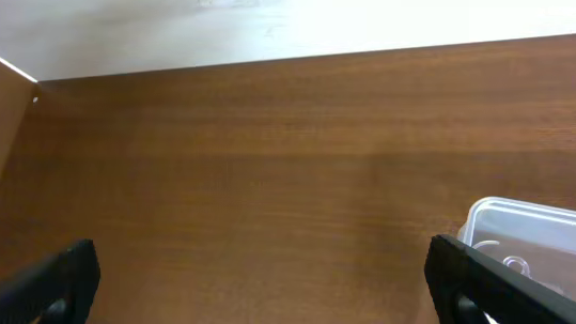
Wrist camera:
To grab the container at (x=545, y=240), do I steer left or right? right
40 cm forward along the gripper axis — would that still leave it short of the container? no
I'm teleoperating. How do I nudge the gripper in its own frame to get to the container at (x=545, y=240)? right 26.9 cm, down 16.6 cm, forward 18.0 cm
